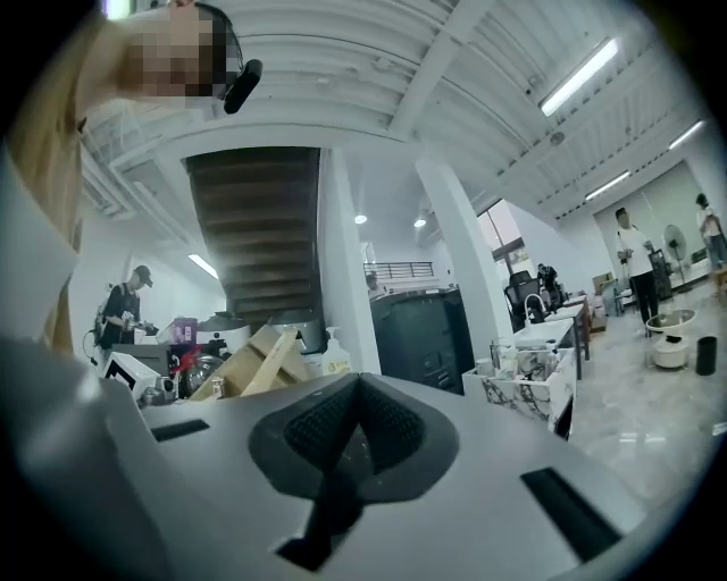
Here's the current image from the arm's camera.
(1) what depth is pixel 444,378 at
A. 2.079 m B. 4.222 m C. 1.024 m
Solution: C.
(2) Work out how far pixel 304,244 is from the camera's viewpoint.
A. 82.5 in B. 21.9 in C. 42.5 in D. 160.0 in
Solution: A.
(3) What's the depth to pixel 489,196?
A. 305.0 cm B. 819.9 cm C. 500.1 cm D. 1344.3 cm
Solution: C.
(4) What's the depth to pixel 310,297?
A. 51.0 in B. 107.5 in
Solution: B.
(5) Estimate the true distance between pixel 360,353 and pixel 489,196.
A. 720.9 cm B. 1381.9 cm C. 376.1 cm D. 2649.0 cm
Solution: A.
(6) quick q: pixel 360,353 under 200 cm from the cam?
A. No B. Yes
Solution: B.
